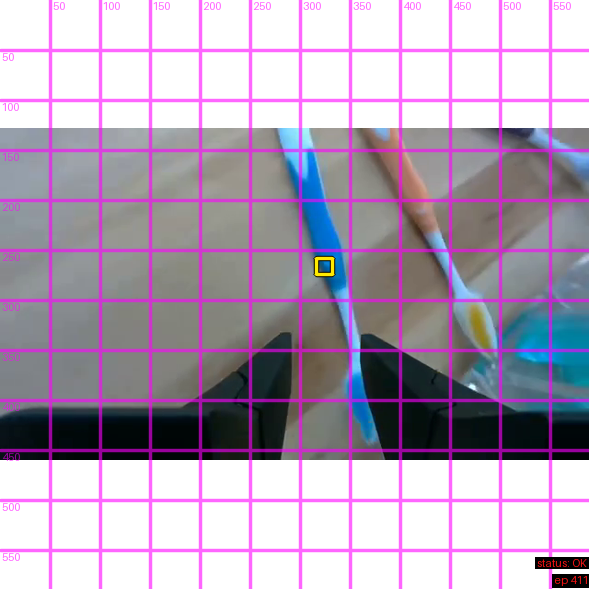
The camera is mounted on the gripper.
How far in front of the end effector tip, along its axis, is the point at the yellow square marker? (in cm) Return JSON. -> {"estimate_cm": 3.4}
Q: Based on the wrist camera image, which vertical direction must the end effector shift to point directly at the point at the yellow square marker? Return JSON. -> {"estimate": "up"}
